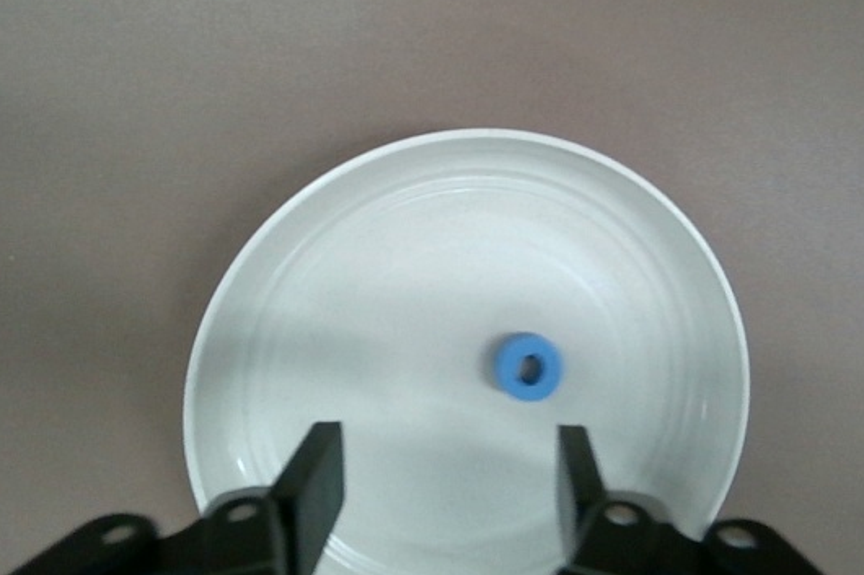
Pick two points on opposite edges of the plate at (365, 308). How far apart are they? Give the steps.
Actual size ≈ 19.5 cm
Edge pixels: (188, 373), (747, 373)
Apparent size = 747 - 188 = 559 px
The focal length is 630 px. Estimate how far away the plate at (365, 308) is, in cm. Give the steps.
Depth = focal length * actual size / apparent size = 630 * 19.5 / 559 = 22.0 cm
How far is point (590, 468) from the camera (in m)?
0.13
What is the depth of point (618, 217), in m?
0.23
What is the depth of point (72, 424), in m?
0.22
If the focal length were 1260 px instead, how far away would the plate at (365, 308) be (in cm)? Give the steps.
Depth = focal length * actual size / apparent size = 1260 * 19.5 / 559 = 44.0 cm
